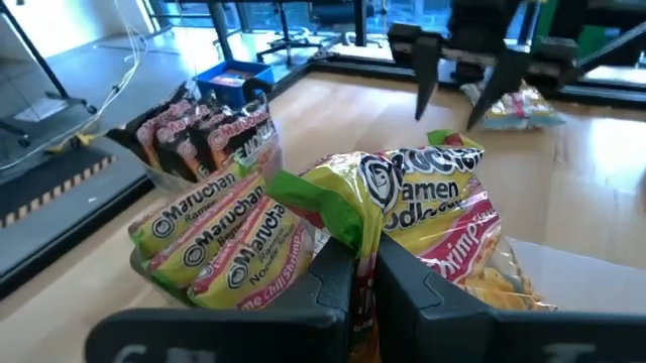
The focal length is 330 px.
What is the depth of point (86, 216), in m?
0.448
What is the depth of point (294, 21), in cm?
364.6
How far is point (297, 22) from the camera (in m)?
3.644
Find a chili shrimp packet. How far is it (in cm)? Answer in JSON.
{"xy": [165, 223], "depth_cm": 29.3}
